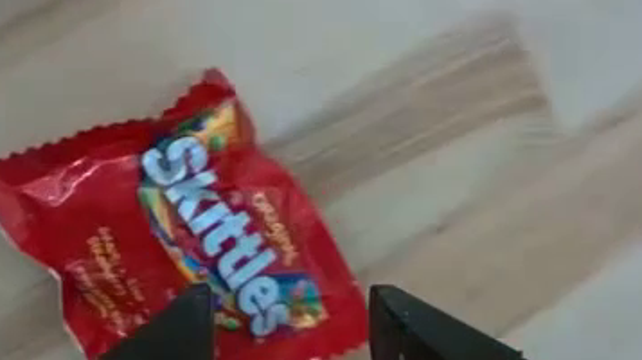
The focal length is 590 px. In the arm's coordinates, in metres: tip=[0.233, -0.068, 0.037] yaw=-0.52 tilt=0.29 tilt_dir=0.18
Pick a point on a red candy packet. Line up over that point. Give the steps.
Red candy packet: pixel (150, 207)
Going straight down, the gripper lands at: (255, 266)
Error right in the picture ≈ -0.024 m
Error up in the picture ≈ 0.015 m
Picture right, in the arm's axes = (cos(yaw), sin(yaw)) = (cos(-0.52), sin(-0.52)) = (0.868, -0.497)
Picture up, in the arm's axes = (-sin(yaw), cos(yaw)) = (0.497, 0.868)
Move = error right * picture right + error up * picture up = -0.024 * (0.868, -0.497) + 0.015 * (0.497, 0.868) = (-0.013, 0.025) m
New position = tip + move = (0.233, -0.068) + (-0.013, 0.025) = (0.220, -0.043) m
Distance to move = sqrt((-0.013)^2 + 0.025^2) = 0.028 m
Lined up to begin with (within 0.02 m)? 0.028 >= 0.02, so no
